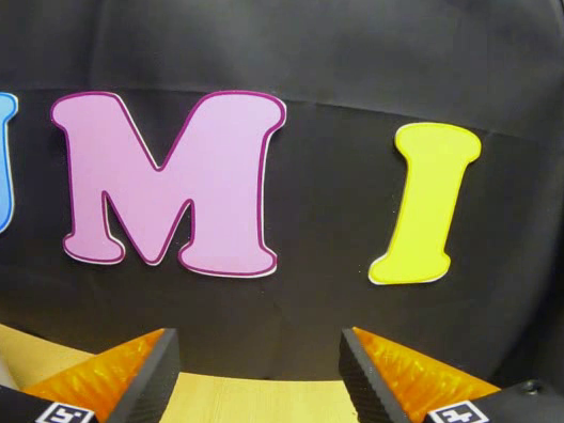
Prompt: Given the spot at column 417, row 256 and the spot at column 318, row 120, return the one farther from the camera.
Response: The spot at column 417, row 256.

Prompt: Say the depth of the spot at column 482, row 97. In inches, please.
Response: 18.5 inches from the camera.

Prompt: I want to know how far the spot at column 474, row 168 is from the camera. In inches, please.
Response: It's roughly 19.9 inches from the lens.

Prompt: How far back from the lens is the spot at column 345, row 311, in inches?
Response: Looks like 22.8 inches.

